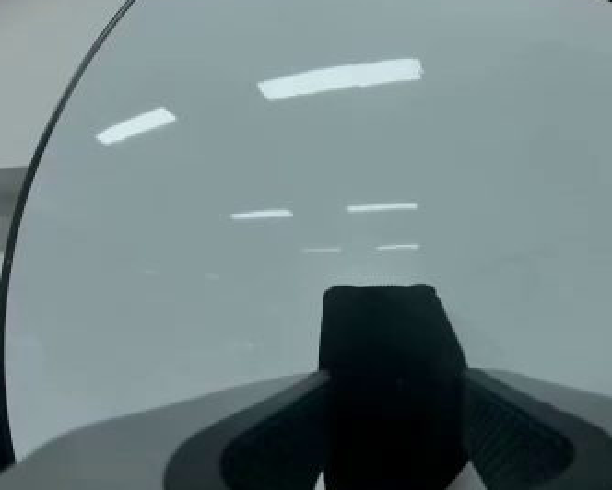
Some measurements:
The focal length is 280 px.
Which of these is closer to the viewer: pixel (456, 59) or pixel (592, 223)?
pixel (592, 223)
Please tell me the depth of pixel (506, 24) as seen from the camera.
19.1 cm
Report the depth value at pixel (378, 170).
18.0 cm
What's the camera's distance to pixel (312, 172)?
19.2 cm
